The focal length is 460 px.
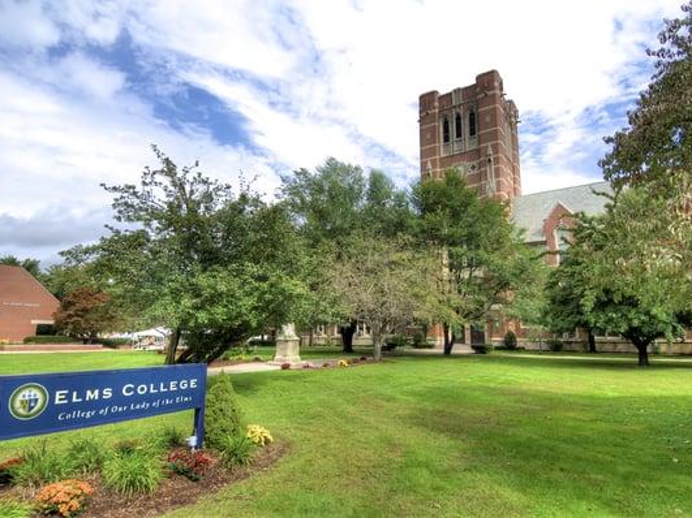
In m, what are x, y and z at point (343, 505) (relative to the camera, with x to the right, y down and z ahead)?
(-0.02, 2.63, 4.91)

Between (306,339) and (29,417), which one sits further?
(306,339)

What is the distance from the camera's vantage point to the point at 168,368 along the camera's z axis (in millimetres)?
6366

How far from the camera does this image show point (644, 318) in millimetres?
19313

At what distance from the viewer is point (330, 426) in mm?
8730

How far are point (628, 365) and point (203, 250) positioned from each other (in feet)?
67.3

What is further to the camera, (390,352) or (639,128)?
(390,352)

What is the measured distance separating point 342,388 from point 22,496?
374 inches

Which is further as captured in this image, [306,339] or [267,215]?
[306,339]

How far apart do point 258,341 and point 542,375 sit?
124 ft

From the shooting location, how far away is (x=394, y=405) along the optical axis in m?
10.9

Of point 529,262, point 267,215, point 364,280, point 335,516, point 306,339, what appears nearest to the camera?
point 335,516

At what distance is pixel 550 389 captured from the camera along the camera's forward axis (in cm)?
1331

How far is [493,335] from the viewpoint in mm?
43382

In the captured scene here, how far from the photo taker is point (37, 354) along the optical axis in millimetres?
33176

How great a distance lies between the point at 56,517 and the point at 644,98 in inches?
360

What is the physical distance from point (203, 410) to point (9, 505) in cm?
267

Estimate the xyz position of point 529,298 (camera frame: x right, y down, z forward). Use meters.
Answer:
(11.26, 2.43, 27.86)

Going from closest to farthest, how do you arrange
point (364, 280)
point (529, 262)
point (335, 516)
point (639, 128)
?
1. point (335, 516)
2. point (639, 128)
3. point (364, 280)
4. point (529, 262)

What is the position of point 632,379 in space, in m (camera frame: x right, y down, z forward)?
(9.92, 4.17, 15.64)

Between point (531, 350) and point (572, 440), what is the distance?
34.0 m

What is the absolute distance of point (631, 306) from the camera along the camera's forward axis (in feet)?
65.5

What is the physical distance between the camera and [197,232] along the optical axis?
1241cm
